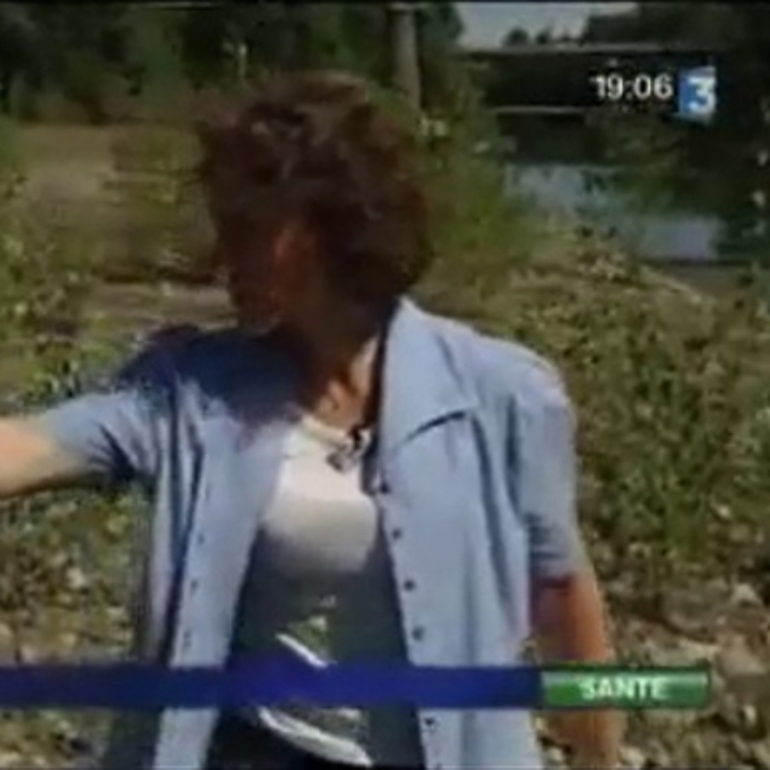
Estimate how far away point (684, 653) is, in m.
4.279
